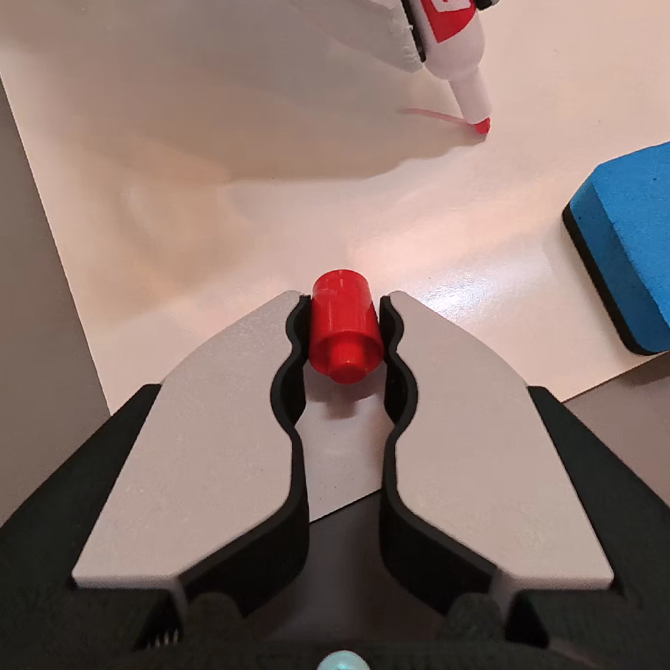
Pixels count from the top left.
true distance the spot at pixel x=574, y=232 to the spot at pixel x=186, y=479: 5in
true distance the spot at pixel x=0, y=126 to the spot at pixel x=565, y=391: 8in
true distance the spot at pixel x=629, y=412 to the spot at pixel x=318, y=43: 6in
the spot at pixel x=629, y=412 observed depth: 5in
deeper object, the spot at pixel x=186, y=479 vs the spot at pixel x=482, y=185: The spot at pixel x=482, y=185
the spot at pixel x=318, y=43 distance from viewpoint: 7in
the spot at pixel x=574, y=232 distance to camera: 6in
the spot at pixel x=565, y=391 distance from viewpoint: 5in
